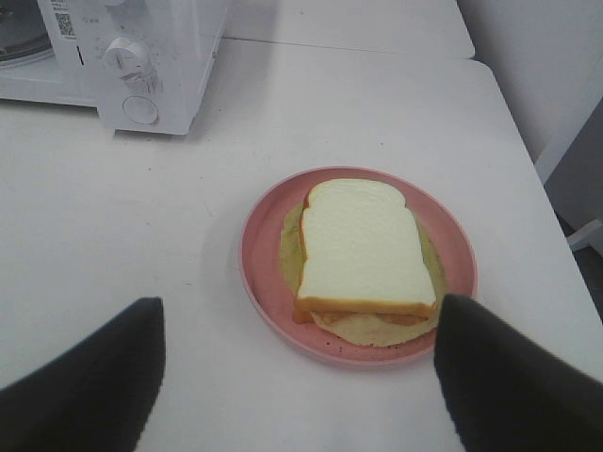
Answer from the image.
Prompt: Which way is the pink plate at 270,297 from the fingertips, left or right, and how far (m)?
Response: left by 0.021 m

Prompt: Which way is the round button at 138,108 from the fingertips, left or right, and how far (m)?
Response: left by 0.161 m

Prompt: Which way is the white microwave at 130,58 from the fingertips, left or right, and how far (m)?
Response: left by 0.148 m

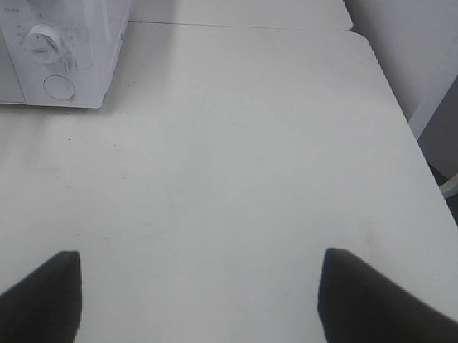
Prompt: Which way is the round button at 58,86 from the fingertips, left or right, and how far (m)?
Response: left by 0.161 m

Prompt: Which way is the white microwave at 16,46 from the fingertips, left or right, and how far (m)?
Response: left by 0.194 m

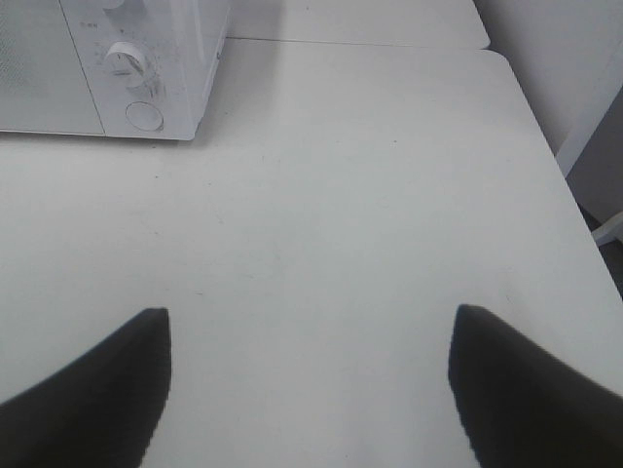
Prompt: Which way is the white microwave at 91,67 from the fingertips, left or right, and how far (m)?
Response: left by 0.196 m

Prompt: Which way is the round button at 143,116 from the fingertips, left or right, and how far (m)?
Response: left by 0.162 m

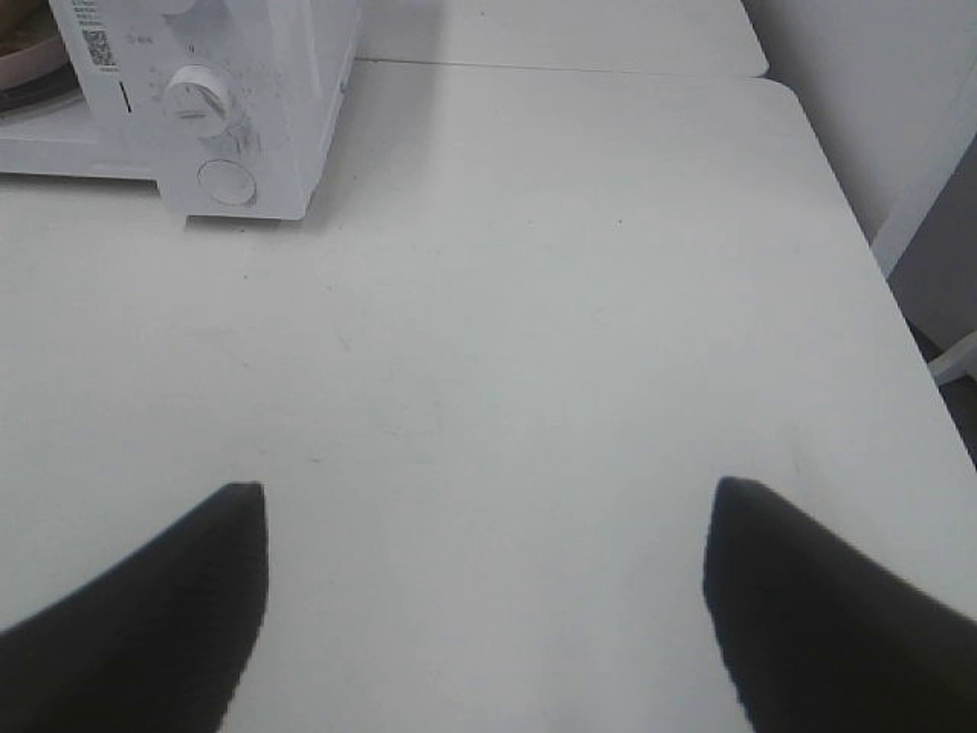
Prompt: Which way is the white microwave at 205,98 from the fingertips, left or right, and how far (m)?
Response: left by 0.152 m

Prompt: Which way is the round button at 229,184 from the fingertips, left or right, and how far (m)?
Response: left by 0.159 m

